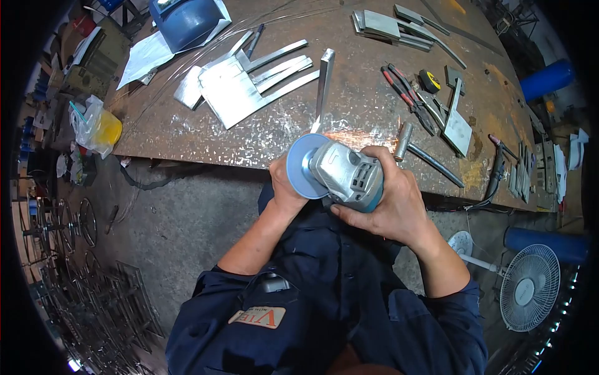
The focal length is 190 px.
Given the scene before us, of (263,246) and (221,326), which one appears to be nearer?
(221,326)

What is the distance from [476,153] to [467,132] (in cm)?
8.3

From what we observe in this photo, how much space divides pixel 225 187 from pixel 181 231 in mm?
442

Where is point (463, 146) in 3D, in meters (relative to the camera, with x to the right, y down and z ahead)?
(0.393, -0.099, 0.345)

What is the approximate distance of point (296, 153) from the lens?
26.1 centimetres

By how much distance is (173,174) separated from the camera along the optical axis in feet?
3.174

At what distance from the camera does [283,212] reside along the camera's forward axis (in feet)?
1.094

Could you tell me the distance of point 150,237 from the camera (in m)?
1.016

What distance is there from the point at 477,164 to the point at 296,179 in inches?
20.03

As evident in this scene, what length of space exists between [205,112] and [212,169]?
2.297 feet

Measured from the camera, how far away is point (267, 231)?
0.335 meters

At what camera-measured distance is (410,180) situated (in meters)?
0.212

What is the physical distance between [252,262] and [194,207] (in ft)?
2.887

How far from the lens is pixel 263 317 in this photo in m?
0.203

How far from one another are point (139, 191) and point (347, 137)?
1463 millimetres

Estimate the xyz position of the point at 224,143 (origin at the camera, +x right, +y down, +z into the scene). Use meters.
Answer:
(-0.168, -0.092, 0.374)

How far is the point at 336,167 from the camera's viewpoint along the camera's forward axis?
22.3 centimetres

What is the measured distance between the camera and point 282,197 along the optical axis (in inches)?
12.72

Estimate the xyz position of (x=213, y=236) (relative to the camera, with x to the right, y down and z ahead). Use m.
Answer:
(-0.538, 0.292, 1.029)
